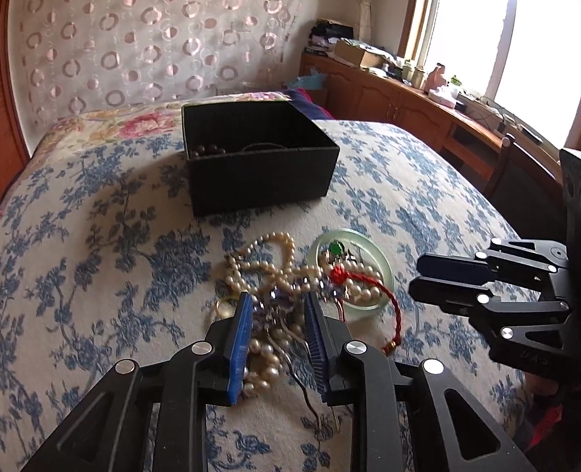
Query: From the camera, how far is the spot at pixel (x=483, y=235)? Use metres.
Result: 0.264 metres
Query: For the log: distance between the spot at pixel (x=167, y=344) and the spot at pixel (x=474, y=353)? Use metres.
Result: 0.228 metres
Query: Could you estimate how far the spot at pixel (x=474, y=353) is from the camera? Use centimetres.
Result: 15.3 centimetres
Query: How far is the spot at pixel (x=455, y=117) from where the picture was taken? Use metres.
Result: 1.007 metres
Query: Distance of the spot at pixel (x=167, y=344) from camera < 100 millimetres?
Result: Nope
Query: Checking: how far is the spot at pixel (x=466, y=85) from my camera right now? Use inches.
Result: 48.3 inches
